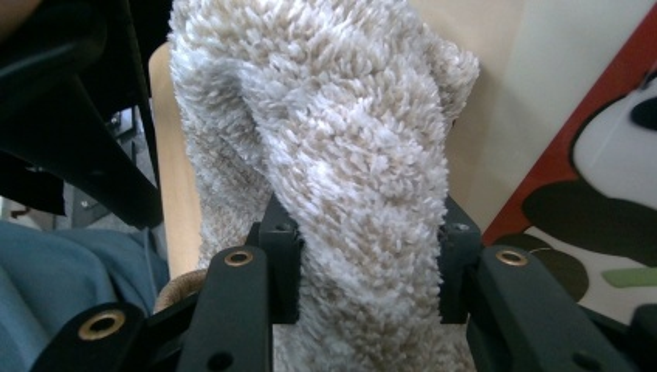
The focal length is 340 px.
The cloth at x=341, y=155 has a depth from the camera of 7 cm.
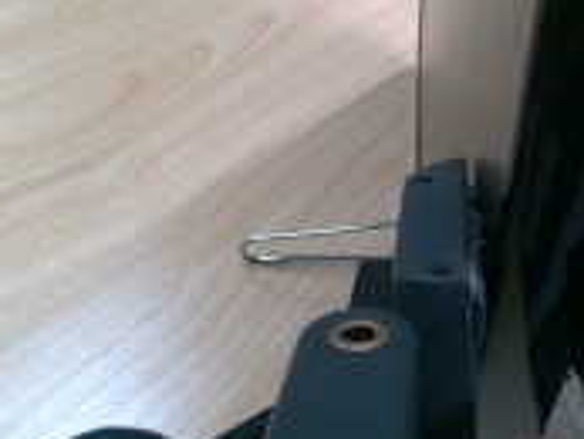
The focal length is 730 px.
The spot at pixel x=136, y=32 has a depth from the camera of 37 cm.
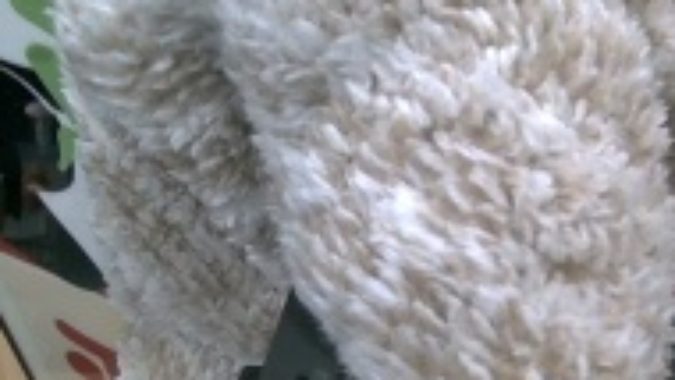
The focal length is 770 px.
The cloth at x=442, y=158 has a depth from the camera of 8 cm.
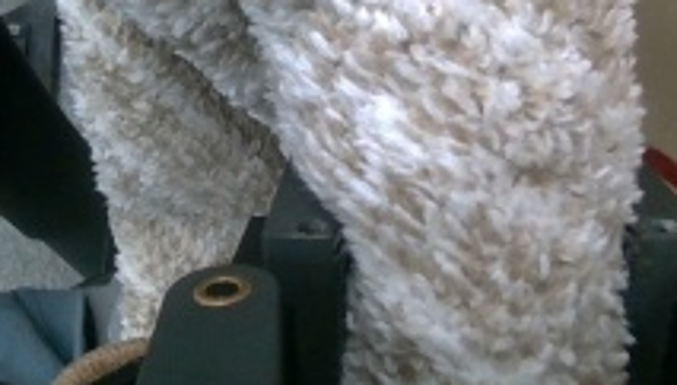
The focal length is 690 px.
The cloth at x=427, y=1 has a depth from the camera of 7 cm.
